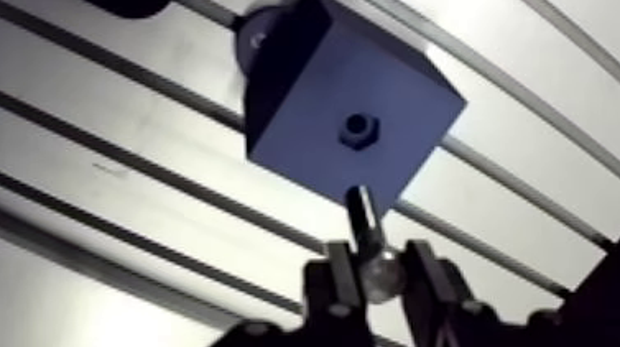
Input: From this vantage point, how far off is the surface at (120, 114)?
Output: Around 33.8 centimeters.
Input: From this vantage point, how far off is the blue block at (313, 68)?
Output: Around 26.5 centimeters.
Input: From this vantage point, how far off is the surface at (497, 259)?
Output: Around 42.8 centimeters.
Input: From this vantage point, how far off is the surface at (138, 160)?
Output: Around 36.0 centimeters.
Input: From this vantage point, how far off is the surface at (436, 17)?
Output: Around 33.1 centimeters.
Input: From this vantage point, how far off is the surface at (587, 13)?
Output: Around 33.9 centimeters.
